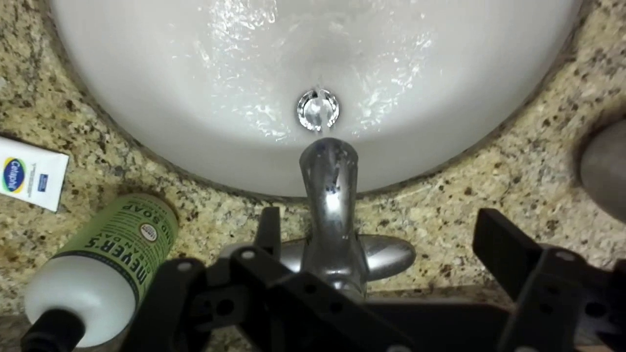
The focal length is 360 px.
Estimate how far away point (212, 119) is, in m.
0.309
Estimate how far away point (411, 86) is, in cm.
29.6
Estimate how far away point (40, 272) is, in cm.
22.2
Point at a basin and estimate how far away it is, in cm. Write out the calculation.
Position in the image: (198, 69)
Edges: (95, 98), (526, 98)
Apparent size = 526 - 95 = 431 px
Physical size ≈ 35.7 cm
Distance = focal length · physical size / apparent size = 360 · 35.7 / 431 = 29.8 cm
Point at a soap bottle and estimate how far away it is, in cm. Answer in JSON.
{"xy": [88, 287], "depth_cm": 21.8}
